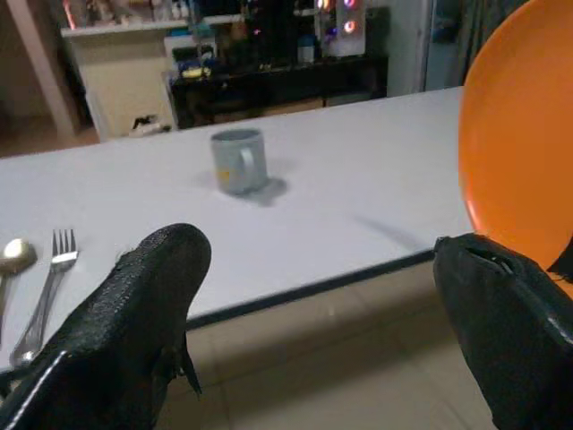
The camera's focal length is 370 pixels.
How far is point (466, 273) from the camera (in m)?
0.083
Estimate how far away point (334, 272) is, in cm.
35.1
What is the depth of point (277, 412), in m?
0.927
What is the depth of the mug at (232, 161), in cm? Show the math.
Actual span ≈ 6.9 cm
Opposite edges: (215, 164), (264, 157)
Span in pixels = sqrt((264 - 215)^2 + (164 - 157)^2) = 49 px
Distance from the camera = focal length * actual span / span in pixels = 370 * 6.9 / 49 = 52.1 cm
